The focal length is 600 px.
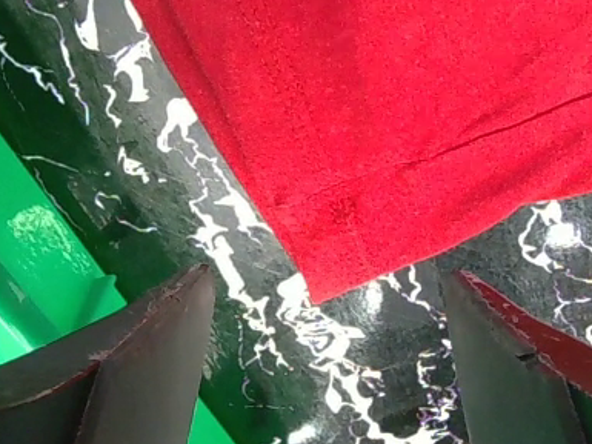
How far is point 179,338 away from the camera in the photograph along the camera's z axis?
0.398 ft

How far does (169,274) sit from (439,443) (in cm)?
15.3

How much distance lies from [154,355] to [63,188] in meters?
0.12

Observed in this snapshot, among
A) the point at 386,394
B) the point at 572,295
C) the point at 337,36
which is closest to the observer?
the point at 337,36

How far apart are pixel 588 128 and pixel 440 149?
0.150 ft

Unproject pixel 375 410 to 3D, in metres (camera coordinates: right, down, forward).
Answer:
(0.036, 0.084, 0.268)

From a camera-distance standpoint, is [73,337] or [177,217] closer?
[73,337]

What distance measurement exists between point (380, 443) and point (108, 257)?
6.02 inches

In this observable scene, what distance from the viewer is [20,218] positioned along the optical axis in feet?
0.59

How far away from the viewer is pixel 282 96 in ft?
0.59

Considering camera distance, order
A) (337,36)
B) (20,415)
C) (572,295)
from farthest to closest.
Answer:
(572,295) → (337,36) → (20,415)

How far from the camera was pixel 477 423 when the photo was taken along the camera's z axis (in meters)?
0.12

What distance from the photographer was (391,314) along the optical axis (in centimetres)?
23.3

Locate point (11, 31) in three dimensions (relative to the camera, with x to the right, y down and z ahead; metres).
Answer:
(-0.081, -0.054, 0.174)

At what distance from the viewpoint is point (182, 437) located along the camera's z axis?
0.416 ft

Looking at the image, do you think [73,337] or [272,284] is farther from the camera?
[272,284]

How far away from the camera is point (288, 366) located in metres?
0.25

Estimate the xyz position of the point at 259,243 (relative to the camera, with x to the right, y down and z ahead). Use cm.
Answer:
(-1.3, 0.8, 21.5)

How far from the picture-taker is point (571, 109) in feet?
0.58

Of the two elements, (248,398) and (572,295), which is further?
(248,398)

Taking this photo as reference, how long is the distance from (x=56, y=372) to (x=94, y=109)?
12.0cm

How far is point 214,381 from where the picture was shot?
25.9cm

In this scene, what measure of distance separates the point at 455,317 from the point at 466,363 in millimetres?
14
